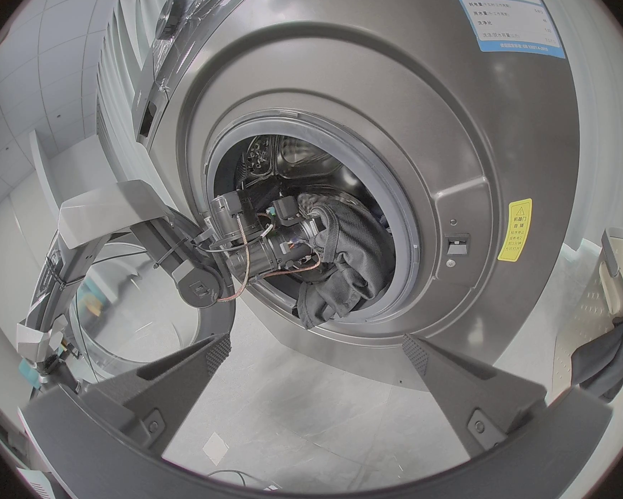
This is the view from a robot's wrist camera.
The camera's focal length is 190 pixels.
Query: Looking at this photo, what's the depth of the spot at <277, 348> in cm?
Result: 64.6 centimetres
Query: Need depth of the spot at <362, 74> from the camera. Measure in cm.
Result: 9.1 centimetres
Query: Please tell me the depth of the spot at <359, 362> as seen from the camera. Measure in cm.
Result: 39.0 centimetres
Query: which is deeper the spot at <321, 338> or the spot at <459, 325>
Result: the spot at <321, 338>
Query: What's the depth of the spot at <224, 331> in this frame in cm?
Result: 40.6 centimetres
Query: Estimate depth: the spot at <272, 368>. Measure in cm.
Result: 58.1 centimetres
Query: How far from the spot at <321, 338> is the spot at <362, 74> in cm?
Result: 43.9 centimetres
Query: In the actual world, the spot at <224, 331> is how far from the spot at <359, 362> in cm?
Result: 32.9 centimetres
